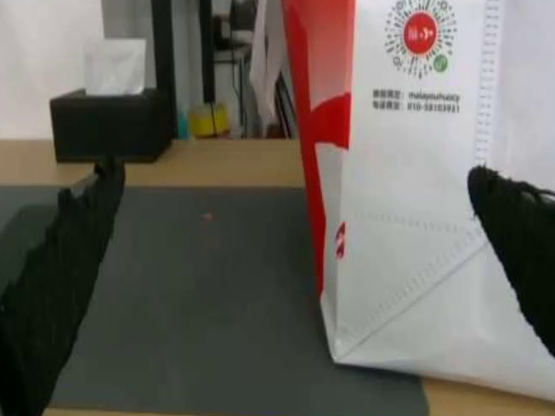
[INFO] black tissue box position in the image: 107,119
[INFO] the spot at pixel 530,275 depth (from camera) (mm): 103
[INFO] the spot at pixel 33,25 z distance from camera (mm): 891
